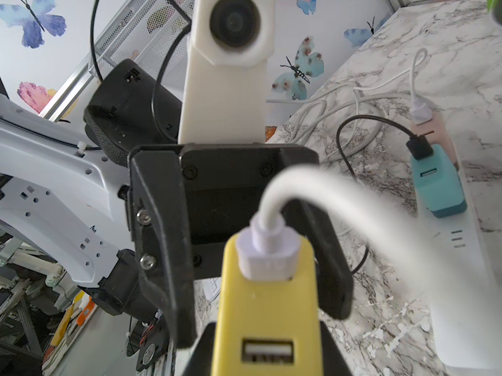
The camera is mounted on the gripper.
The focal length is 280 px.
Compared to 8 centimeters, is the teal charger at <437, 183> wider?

No

